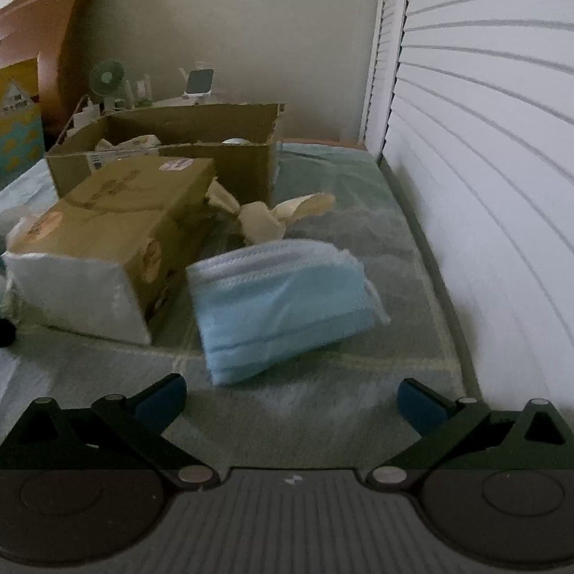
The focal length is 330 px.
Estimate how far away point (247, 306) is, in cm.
14.4
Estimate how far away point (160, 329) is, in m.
0.173
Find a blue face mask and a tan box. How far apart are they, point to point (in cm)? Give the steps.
Blue face mask: pixel (273, 301), depth ≈ 14.4 cm
Tan box: pixel (100, 266), depth ≈ 12.9 cm
Difference in the image plane ≈ 8.1 cm
Depth difference = 14.4 − 12.9 = 1.5 cm
Straight-line distance = √(difference in the image plane² + depth difference²) = √(8.1² + 1.5²) = 8.2 cm
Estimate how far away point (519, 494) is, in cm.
4.2
